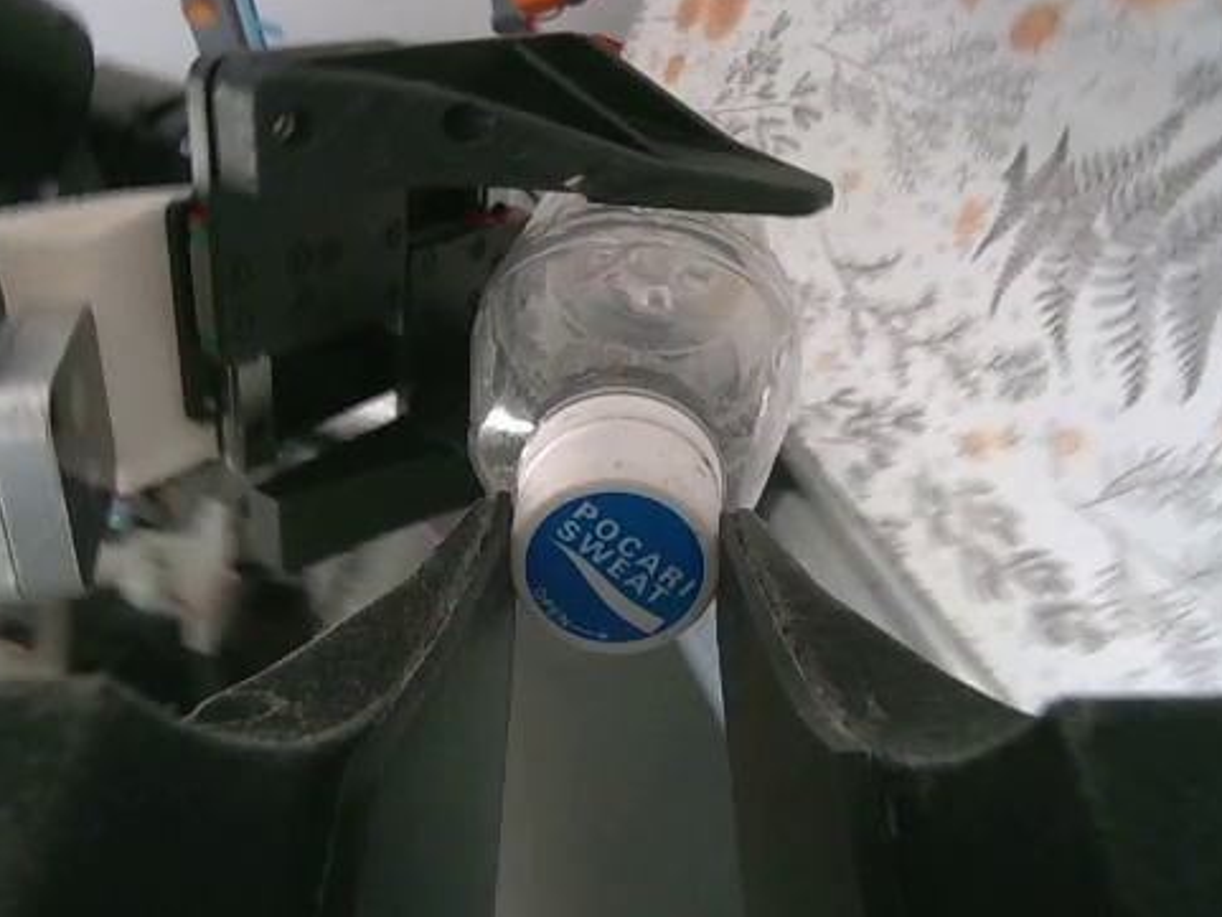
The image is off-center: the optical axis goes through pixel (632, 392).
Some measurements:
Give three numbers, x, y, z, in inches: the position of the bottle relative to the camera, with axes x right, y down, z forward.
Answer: (0.0, -0.2, 6.8)
